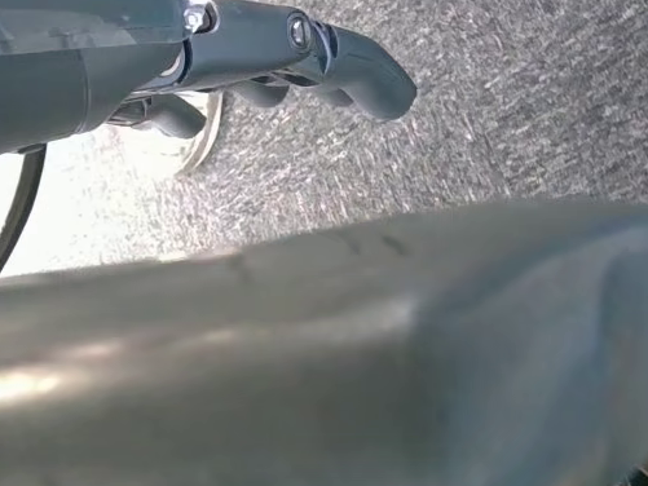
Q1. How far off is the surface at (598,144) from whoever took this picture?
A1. Close to 0.598m.

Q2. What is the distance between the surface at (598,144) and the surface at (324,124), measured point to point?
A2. I'd say 0.379m.

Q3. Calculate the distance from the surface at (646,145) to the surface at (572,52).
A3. Close to 0.124m.

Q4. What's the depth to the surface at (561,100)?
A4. Its depth is about 0.620m.

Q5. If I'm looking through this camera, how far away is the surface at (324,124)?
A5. Roughly 0.840m from the viewpoint.

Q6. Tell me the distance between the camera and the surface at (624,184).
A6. Roughly 0.584m from the viewpoint.

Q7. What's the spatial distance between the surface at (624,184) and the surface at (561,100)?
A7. 0.110m or so.

